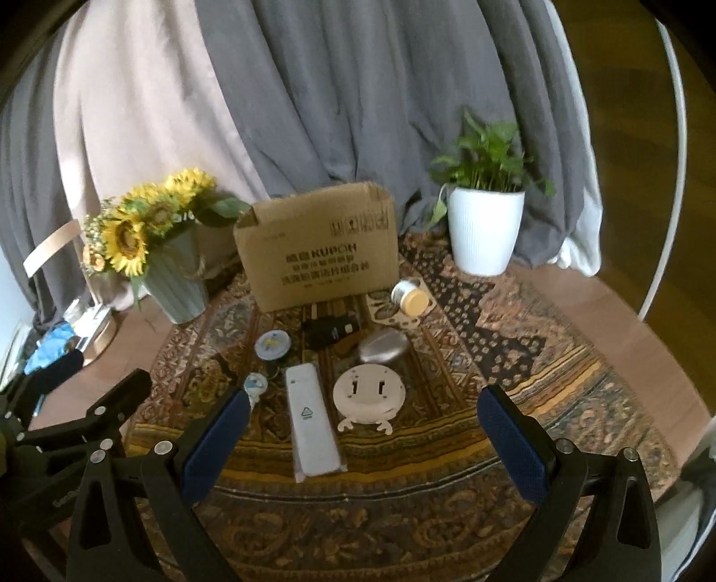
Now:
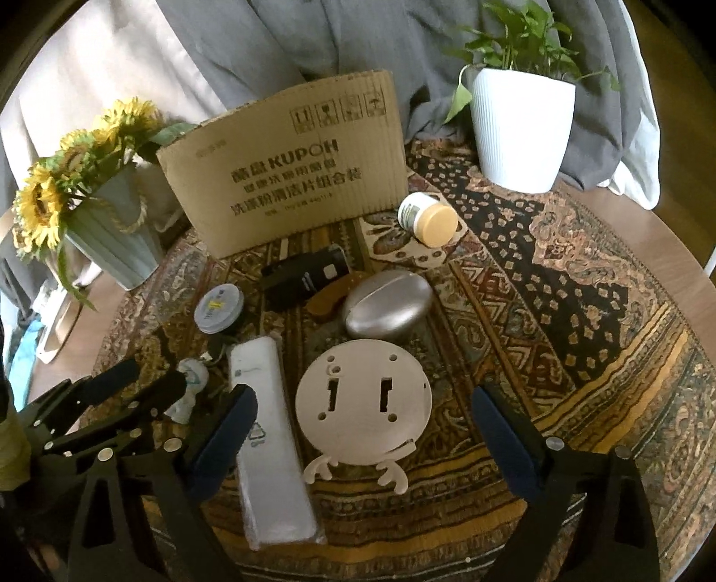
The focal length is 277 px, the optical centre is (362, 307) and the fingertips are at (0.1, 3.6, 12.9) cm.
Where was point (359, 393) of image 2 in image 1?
[368, 386]
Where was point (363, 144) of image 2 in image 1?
[372, 247]
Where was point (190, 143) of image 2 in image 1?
[261, 230]
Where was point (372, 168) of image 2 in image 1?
[377, 262]
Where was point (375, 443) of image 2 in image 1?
[376, 409]
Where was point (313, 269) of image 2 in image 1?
[338, 326]
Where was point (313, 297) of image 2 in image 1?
[337, 343]
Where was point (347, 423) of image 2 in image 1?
[362, 400]
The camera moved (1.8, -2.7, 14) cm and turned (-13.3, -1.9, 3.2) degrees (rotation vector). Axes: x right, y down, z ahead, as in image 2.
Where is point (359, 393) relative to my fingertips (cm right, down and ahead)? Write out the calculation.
In image 1: (368, 386)
Lens distortion: small
Without the rotation = (368, 386) rotated by (13.3, 1.9, -3.2) degrees = (379, 319)
Disparity in y = 319 - 393 = -74 px
Pixels from centre = 319 - 307 = 12 px
Depth = (focal length × move down - pixels from centre × move ahead) / disparity = (277 × (-2.7) - 12 × 14) / (-74) = (-747.9 - 168) / (-74) = -915.9 / (-74) = 12.4 cm
Right of the camera ≈ -0.1 cm
Down from the camera ≈ 4.0 cm
Offset = (right, down, depth) - fingertips = (-0.1, 4.0, 12.4) - (0.1, 3.6, 12.9) = (-0.2, 0.4, -0.5) cm
If I closed now, would that point be between the fingertips? yes
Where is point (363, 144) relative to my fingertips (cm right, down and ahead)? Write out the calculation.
In image 1: (372, 247)
Lens distortion: too large to triangulate
Depth ≈ 21.9 cm
Right of the camera ≈ 0.0 cm
Down from the camera ≈ -14.7 cm
Offset = (right, down, depth) - fingertips = (0.0, -14.7, 21.9) - (0.1, 3.6, 12.9) = (-0.1, -18.3, 9.0) cm
If I closed now, would that point be between the fingertips? no
